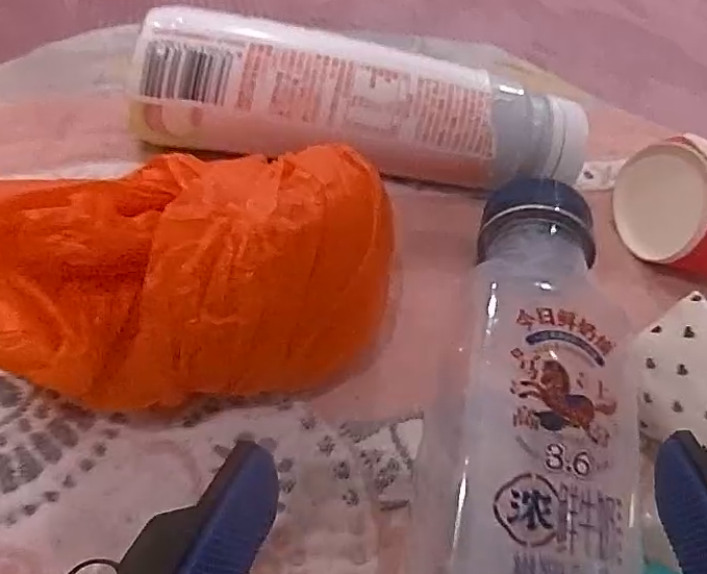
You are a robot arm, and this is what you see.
Estimate, in the real 3D scene, the distance from the spot at x=82, y=407 to the spot at x=541, y=13. Give it in cm. Roughly is fine. Format: JSON
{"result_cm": 91}
distance camera the spot at x=59, y=156
Give it in cm. Roughly is fine. Format: JSON
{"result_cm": 22}
Along the viewing direction, how far away is the spot at x=541, y=13 in cm? Roughly is fine. Format: JSON
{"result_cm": 88}
Estimate how far from the lens the spot at x=207, y=4 is. Give it in cm. Roughly is fine. Format: JSON
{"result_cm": 69}
I want to know how far the spot at x=82, y=407 is from the camera. Give it in cm. Roughly is fine. Format: JSON
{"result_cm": 17}
depth of the spot at x=10, y=172 relative to the spot at x=380, y=228, how much more
Give it in cm. Roughly is fine. Format: JSON
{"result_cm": 4}
How far back from the lens is the spot at x=519, y=166 in cm? Roughly is fine. Format: JSON
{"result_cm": 22}
